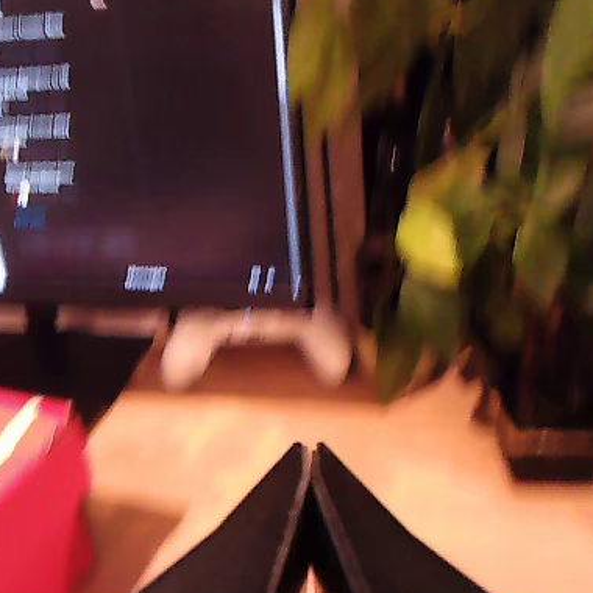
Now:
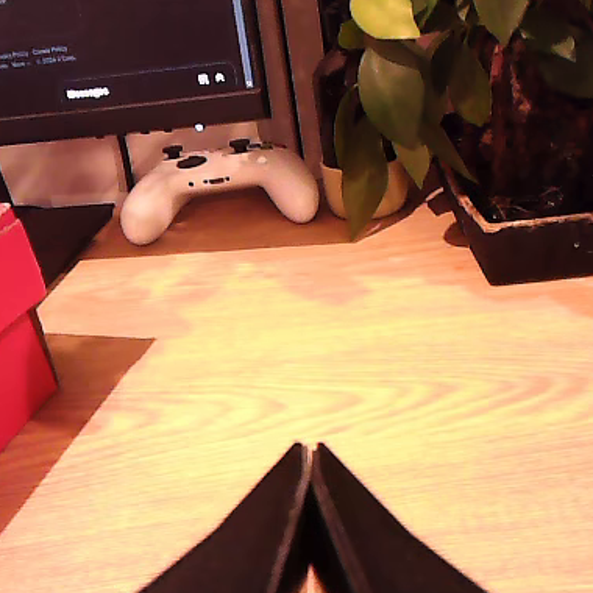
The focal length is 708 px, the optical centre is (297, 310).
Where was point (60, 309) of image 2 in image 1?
[101, 457]
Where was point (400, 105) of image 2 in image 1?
[437, 322]
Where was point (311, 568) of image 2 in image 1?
on the gripper
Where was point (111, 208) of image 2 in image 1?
[150, 342]
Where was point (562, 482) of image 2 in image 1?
out of view
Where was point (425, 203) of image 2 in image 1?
[453, 374]
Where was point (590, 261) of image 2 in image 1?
out of view
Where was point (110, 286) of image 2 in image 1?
[148, 434]
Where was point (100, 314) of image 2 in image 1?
[138, 469]
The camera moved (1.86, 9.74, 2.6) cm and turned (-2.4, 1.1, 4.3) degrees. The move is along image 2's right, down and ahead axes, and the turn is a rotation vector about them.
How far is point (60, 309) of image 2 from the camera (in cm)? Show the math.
Match in image 1: (101, 457)
Lens distortion: small
Without the rotation = (101, 457) rotated by (2.4, -1.1, -4.3) degrees = (98, 442)
Parallax in y = 442 - 309 = 133 px
Pixels from centre = 442 - 310 = 132 px
Depth = (focal length × move down - pixels from centre × move ahead) / parallax = (708 × 9.74 - 132 × 2.6) / 133 = (6895.92 - 343.2) / 133 = 6552.72 / 133 = 49.3 cm
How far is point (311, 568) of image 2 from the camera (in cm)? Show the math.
Match in image 1: it moves with the camera, so can't triangulate
Depth ≈ 12.1 cm
